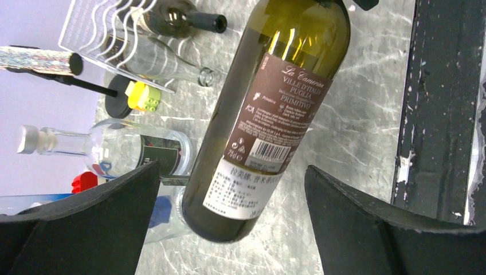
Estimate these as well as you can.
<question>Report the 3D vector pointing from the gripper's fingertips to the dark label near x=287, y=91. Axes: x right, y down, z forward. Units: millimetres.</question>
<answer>(36, -48, 13)</answer>
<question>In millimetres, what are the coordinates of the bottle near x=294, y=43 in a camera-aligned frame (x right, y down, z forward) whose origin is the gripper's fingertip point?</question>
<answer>(39, -78, 5)</answer>
